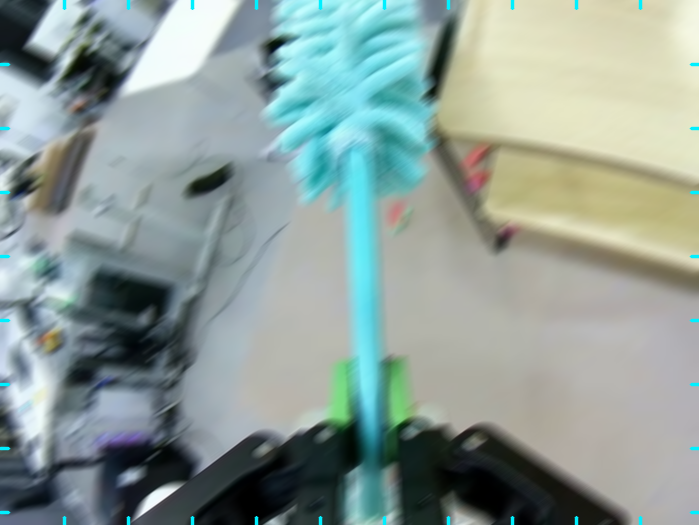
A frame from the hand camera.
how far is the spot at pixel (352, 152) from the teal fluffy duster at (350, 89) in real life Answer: 2.6 cm
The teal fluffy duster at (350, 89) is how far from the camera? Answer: 13.6 cm
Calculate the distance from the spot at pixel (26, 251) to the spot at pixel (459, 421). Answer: 282.7 cm
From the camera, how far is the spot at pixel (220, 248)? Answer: 207.8 cm
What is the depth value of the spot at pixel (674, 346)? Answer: 40.1 cm
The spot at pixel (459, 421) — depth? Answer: 52.5 cm
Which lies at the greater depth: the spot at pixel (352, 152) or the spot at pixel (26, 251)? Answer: The spot at pixel (26, 251)
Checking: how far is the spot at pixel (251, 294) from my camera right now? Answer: 190.0 cm
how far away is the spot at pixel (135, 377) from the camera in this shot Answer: 177.6 cm
